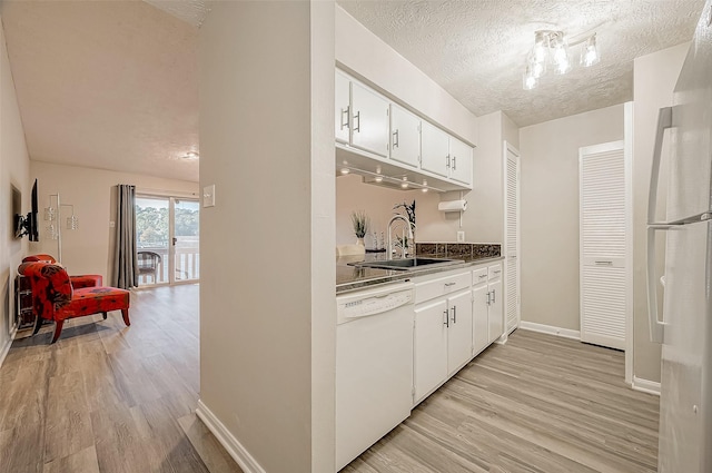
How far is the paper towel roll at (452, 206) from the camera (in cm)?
316.2
